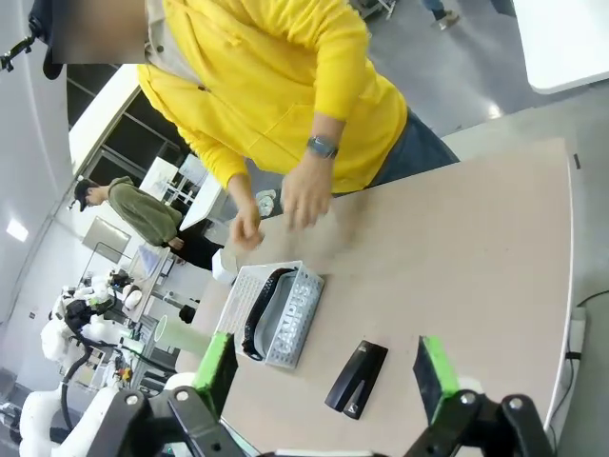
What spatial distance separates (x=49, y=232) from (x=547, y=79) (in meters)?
6.247

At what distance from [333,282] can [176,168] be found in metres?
4.274

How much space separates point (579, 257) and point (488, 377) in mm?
979

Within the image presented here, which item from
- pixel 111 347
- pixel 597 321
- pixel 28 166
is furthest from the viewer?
pixel 28 166

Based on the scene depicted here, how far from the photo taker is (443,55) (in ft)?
7.512

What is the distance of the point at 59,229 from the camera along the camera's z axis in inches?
186.46

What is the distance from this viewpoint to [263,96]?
25.98 inches

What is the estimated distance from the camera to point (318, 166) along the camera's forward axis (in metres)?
0.604

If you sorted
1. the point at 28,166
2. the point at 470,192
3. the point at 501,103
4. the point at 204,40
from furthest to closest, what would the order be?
1. the point at 28,166
2. the point at 501,103
3. the point at 204,40
4. the point at 470,192

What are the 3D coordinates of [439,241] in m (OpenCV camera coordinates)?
(0.214, 0.011, 0.525)

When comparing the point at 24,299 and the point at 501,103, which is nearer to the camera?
the point at 501,103

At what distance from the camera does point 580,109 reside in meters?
1.159

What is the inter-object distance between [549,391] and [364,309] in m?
0.346

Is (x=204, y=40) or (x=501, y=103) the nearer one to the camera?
(x=204, y=40)

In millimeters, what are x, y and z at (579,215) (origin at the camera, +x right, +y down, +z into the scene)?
(1042, -72, 1018)

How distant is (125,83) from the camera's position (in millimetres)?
4158

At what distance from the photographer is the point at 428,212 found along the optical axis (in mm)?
574

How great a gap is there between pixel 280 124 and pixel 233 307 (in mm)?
477

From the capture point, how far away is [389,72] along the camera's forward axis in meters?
2.838

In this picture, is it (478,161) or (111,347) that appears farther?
(111,347)

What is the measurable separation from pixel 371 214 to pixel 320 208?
132mm

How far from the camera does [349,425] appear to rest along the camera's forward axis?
1.555 ft

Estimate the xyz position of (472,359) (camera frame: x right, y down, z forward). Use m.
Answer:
(0.210, 0.157, 0.381)
